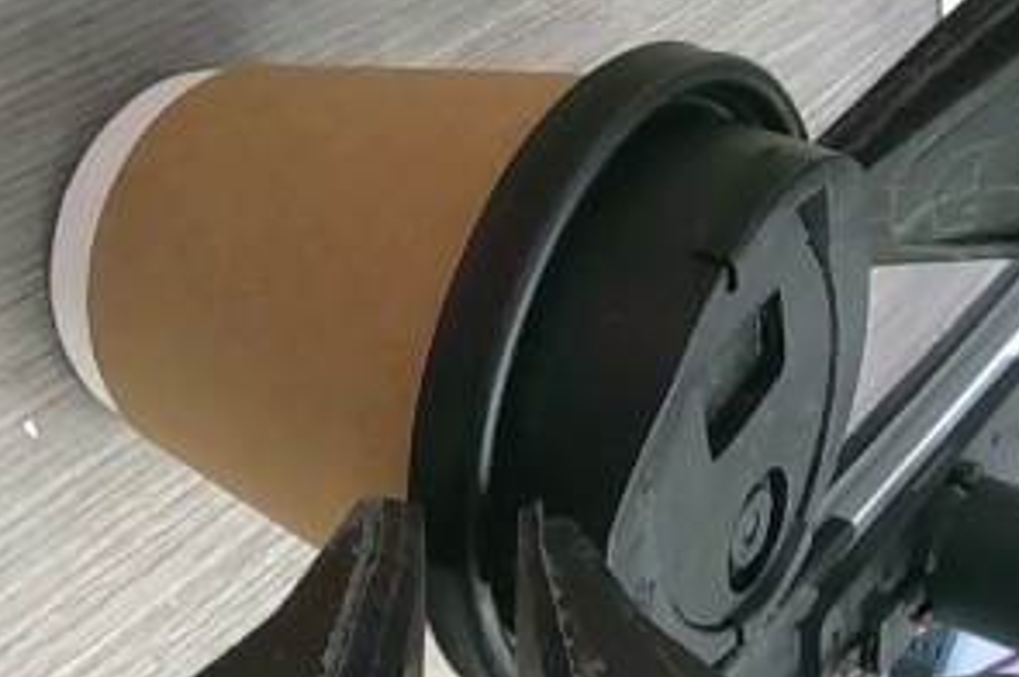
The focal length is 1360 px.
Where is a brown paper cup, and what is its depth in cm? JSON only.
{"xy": [264, 233], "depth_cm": 17.6}
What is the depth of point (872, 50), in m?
0.411
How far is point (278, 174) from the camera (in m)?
0.180
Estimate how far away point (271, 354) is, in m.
0.171
